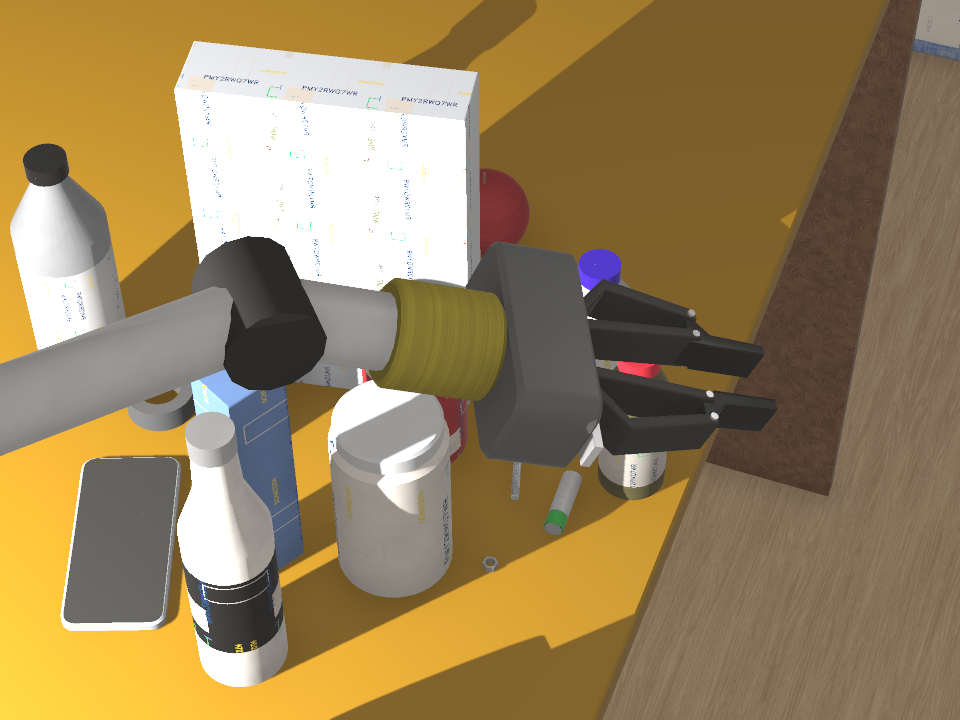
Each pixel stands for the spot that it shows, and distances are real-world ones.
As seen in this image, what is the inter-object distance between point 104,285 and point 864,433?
1.469 meters

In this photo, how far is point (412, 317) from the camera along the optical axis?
1.125 m

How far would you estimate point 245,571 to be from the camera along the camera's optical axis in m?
1.343

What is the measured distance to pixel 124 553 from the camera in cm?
149.9

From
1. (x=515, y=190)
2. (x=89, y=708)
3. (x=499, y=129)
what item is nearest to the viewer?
(x=89, y=708)

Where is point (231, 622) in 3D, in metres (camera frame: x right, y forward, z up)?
(-0.160, 1.378, -0.169)

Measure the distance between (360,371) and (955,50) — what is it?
1.926m

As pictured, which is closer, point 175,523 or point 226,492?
point 226,492

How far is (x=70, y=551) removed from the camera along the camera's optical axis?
150.1cm

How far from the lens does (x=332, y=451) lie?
1.400m

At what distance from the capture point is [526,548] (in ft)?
4.953

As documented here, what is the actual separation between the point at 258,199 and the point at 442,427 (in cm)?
21.9

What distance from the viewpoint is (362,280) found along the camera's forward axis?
151.9 centimetres

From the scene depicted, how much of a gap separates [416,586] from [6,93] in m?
0.646

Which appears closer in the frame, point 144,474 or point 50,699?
point 50,699

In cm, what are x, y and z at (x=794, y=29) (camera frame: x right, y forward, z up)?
(27.8, 189.2, 29.2)

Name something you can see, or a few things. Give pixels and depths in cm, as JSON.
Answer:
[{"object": "box", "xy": [334, 166], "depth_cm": 144.1}, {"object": "jar", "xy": [391, 489], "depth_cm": 138.6}]

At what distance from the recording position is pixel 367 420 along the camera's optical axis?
4.572 feet
